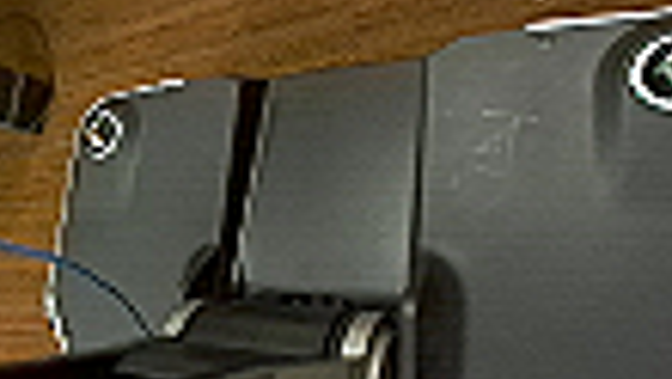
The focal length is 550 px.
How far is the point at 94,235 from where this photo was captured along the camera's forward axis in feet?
1.96

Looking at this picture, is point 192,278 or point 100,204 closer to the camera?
point 192,278

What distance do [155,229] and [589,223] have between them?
0.40m

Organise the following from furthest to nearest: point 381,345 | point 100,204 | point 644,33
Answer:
1. point 100,204
2. point 644,33
3. point 381,345

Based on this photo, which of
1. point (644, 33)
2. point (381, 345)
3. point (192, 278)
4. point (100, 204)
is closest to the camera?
point (381, 345)

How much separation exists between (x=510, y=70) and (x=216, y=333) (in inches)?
12.36

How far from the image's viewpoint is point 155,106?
611mm

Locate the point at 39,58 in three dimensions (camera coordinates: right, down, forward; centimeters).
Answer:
(-51.2, -22.9, 92.0)

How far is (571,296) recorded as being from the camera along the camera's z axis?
0.41m

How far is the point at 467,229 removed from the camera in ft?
1.46

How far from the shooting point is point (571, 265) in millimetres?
420

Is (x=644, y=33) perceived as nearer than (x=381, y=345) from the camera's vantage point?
No

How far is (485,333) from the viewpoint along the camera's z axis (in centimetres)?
41.8

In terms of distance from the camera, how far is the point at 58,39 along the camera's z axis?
90.0cm

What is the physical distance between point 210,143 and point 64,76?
48.2cm

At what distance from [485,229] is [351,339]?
14.5 centimetres

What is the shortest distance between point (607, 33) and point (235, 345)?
0.36 meters

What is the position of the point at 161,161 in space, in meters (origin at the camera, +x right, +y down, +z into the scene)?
(-0.190, -0.030, 0.588)

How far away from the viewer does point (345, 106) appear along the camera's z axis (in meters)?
0.57

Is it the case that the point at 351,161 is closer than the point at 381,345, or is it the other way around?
the point at 381,345

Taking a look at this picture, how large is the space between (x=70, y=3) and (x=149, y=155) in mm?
474

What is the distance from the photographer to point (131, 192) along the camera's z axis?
0.59 metres

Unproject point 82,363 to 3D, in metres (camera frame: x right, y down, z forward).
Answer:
(-0.139, 0.096, 0.285)
